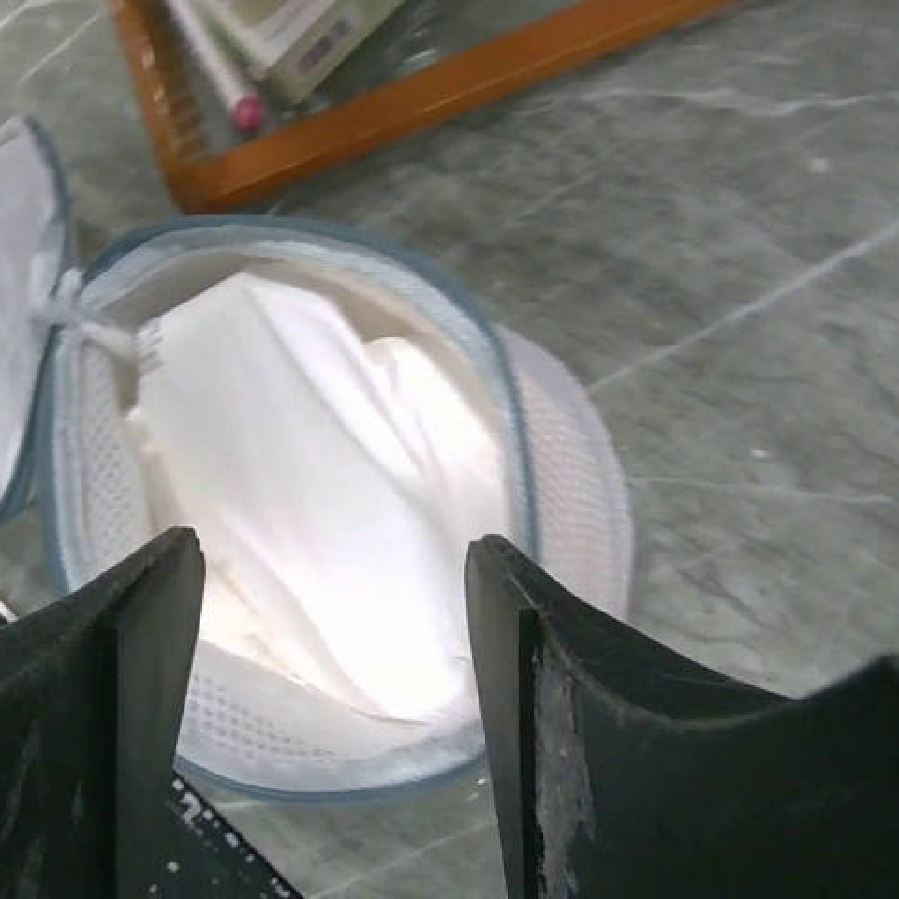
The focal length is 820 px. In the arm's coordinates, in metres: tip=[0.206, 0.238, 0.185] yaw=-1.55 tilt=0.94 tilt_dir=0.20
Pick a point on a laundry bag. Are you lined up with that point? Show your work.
Laundry bag: at (248, 383)
Going straight down, the gripper lands at: (410, 528)
Gap right in the image ~ -0.050 m
Gap up in the image ~ 0.042 m
Image right, in the arm's axes = (cos(yaw), sin(yaw)) = (cos(-1.55), sin(-1.55)) = (0.021, -1.000)
Image up, in the arm's axes = (-sin(yaw), cos(yaw)) = (1.000, 0.021)
Move = gap right * image right + gap up * image up = -0.050 * (0.021, -1.000) + 0.042 * (1.000, 0.021) = (0.041, 0.051) m
Target = tip + move = (0.206, 0.238) + (0.041, 0.051) = (0.247, 0.289) m
Length of the move = sqrt(0.041**2 + 0.051**2) = 0.065 m
Lined up (within 0.02 m)? 0.065 >= 0.02, so no
